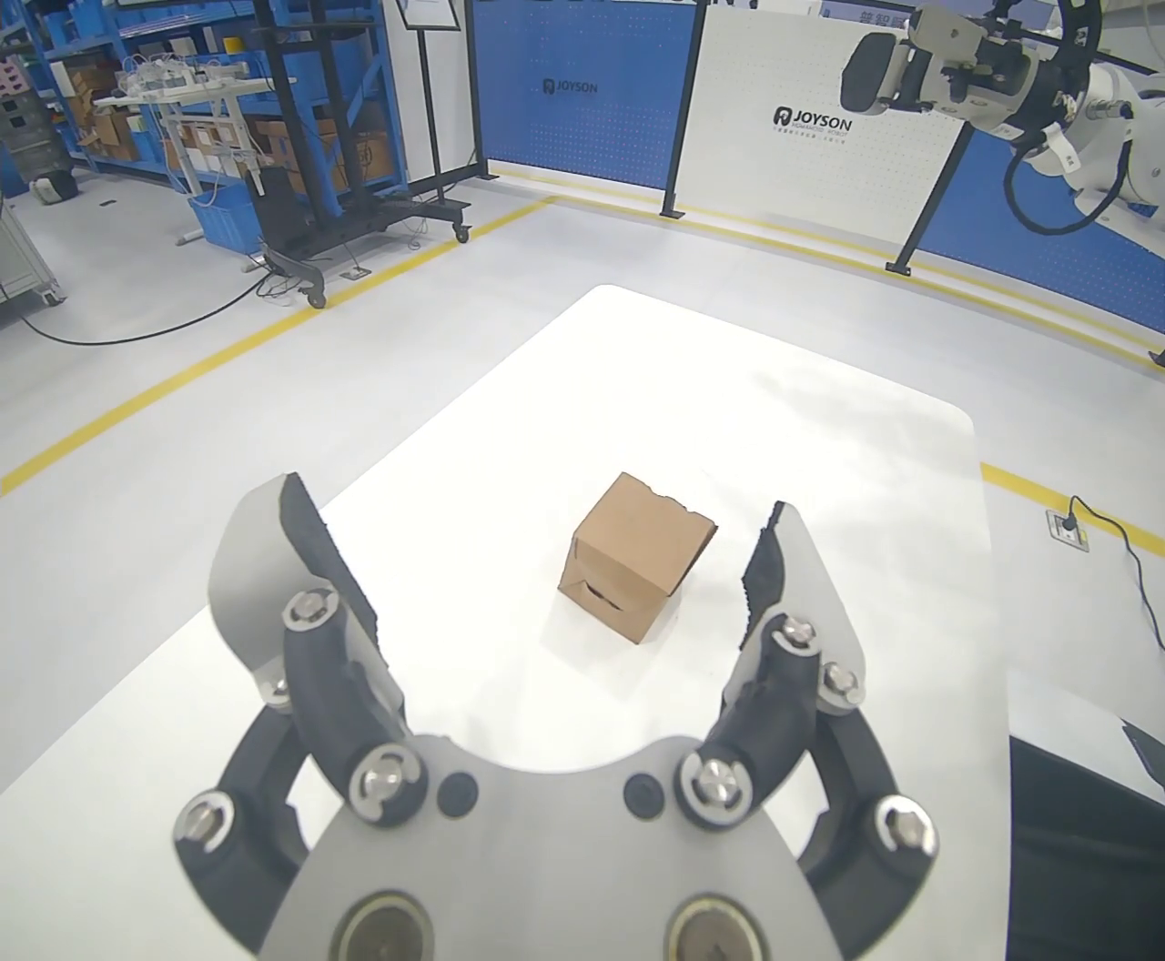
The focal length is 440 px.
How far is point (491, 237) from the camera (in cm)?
252.0
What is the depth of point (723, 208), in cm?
272.1
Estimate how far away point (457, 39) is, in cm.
269.6
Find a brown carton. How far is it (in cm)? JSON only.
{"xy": [637, 541], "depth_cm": 30.6}
